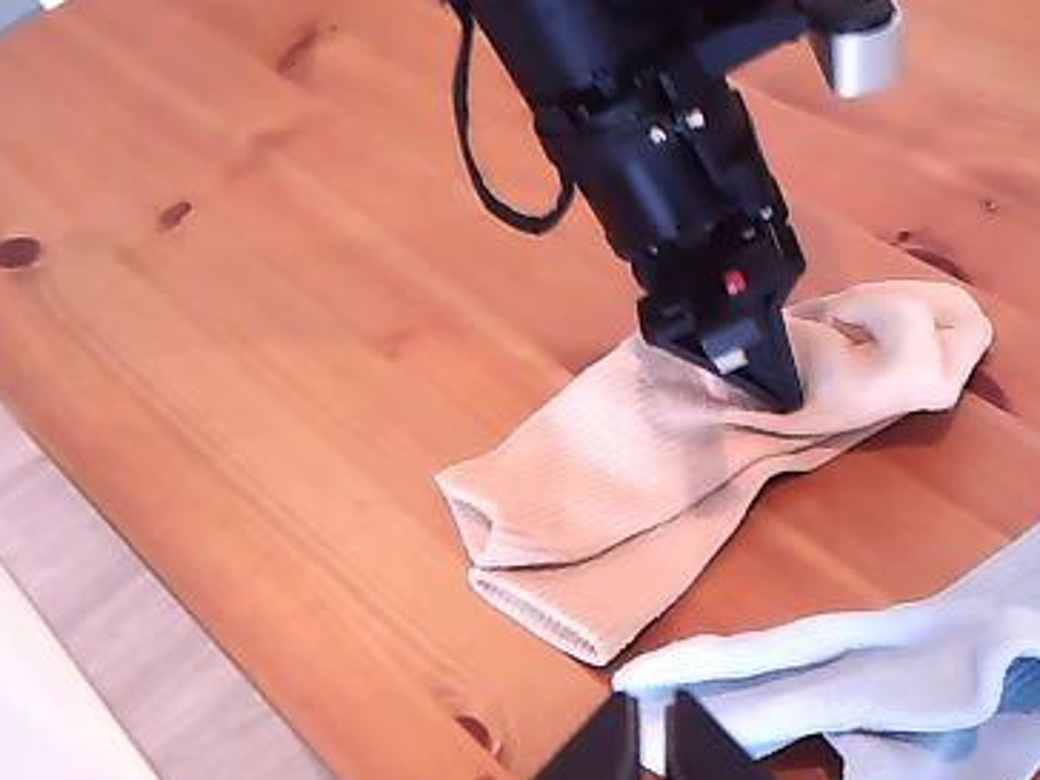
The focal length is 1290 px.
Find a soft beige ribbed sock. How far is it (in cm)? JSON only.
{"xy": [601, 510], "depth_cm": 48.8}
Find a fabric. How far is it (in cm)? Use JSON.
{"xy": [944, 698], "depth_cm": 38.4}
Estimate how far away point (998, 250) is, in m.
0.549
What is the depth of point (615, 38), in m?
0.386
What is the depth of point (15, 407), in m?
0.593
